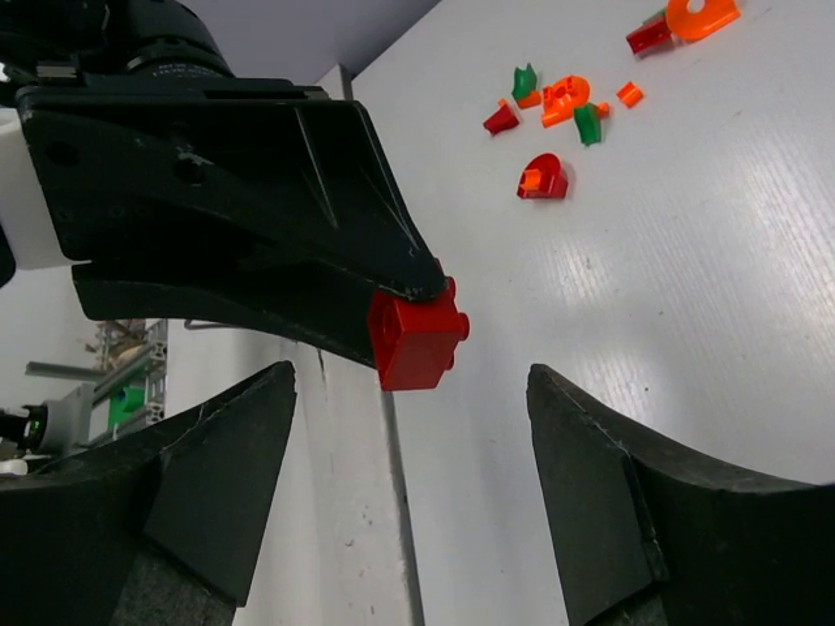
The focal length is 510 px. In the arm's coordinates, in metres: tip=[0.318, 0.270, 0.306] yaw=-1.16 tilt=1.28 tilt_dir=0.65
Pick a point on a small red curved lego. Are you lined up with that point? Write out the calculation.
Small red curved lego: pixel (543, 181)
Where the gripper would land if lowered vertically: (675, 438)
Gap right in the image ≈ -0.076 m
Gap up in the image ≈ 0.229 m
Image right, in the arm's axes = (cos(yaw), sin(yaw)) = (cos(-1.16), sin(-1.16)) = (0.399, -0.917)
Image up, in the arm's axes = (-sin(yaw), cos(yaw)) = (0.917, 0.399)
Move = gap right × image right + gap up × image up = -0.076 × (0.399, -0.917) + 0.229 × (0.917, 0.399) = (0.180, 0.161) m
New position = tip + move = (0.318, 0.270) + (0.180, 0.161) = (0.498, 0.431) m
Distance to move = √(0.180² + 0.161²) = 0.241 m
Lined up (within 0.02 m)? 0.241 ≥ 0.02, so no
